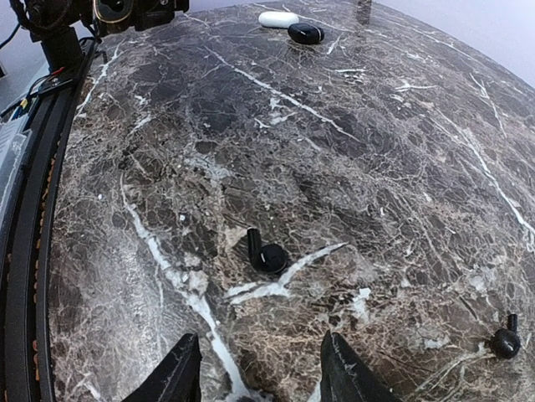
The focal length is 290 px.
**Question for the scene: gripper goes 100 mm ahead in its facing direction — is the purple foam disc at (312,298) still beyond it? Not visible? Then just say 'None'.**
None

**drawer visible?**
No

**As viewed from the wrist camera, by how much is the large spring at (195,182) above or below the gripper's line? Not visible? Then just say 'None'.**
None

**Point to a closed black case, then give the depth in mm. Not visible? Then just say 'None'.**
(305,33), 343 mm

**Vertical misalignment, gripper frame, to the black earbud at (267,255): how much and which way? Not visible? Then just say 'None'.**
Up 3 mm

